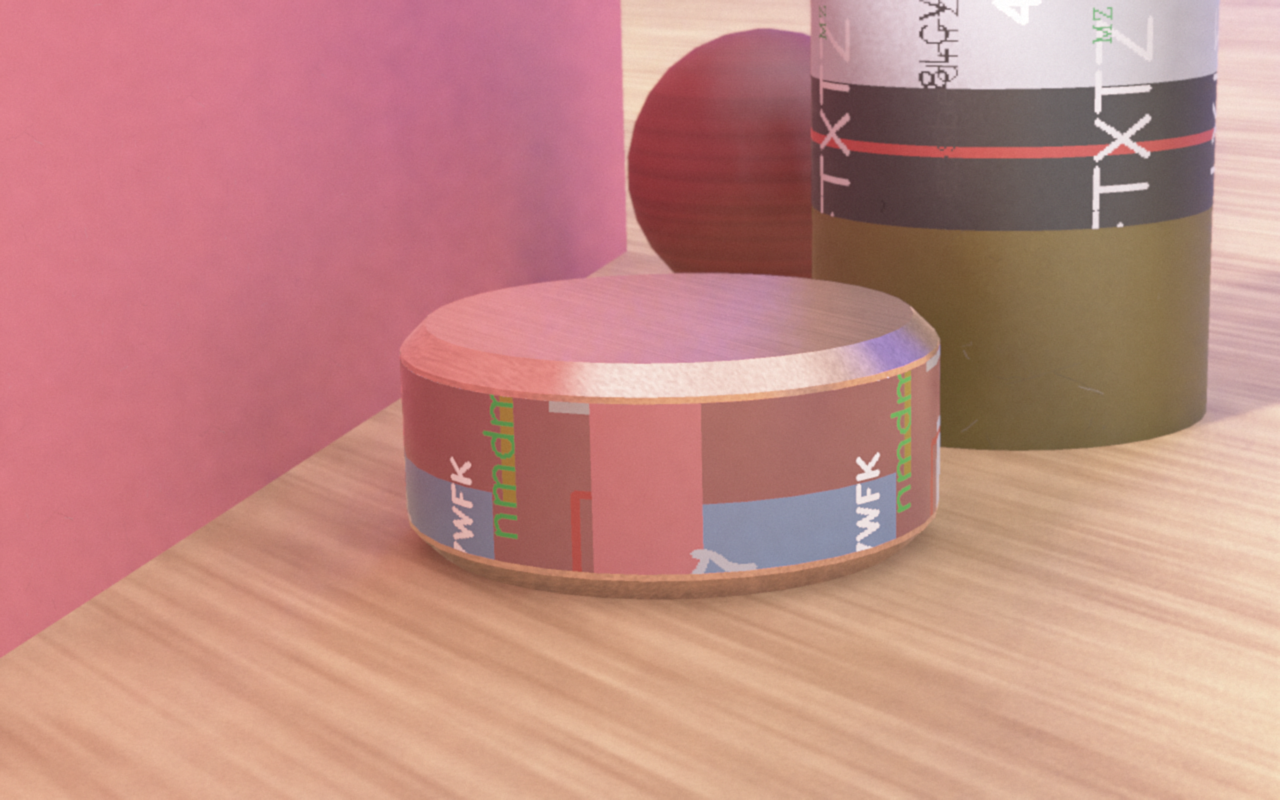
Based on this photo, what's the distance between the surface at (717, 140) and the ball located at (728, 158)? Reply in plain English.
It's about 5 millimeters.
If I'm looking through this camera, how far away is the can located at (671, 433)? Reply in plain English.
The depth is 327 millimeters.
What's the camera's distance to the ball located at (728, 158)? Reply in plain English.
The camera is 528 millimeters from the ball located at (728, 158).
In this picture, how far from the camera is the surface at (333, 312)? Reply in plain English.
Maybe 436 millimeters.
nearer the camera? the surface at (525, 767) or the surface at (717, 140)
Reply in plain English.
The surface at (525, 767) is the nearer one.
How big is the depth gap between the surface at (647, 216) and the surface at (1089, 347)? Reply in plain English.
133 millimeters.
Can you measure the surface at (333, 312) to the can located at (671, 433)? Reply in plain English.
Just about 127 millimeters.
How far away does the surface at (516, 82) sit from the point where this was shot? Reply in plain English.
I'd say 546 millimeters.
